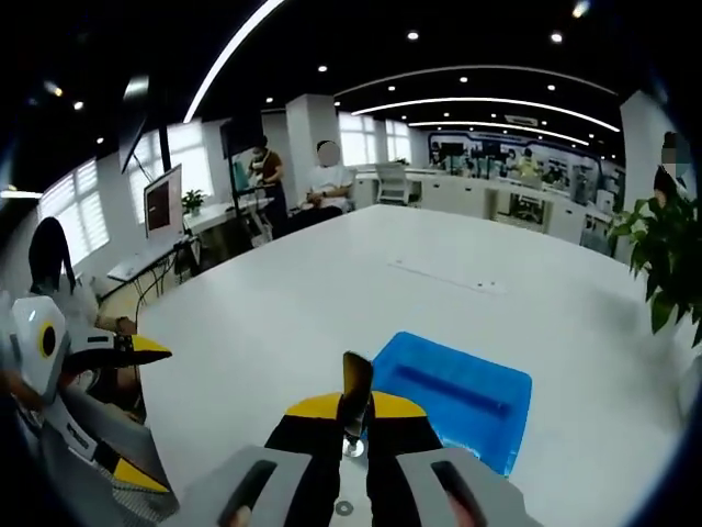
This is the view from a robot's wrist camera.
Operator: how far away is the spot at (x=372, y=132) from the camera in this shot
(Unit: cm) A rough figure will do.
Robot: 520 cm.
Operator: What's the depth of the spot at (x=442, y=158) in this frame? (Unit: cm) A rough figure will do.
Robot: 471 cm.
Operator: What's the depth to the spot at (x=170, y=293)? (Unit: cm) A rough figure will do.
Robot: 53 cm.
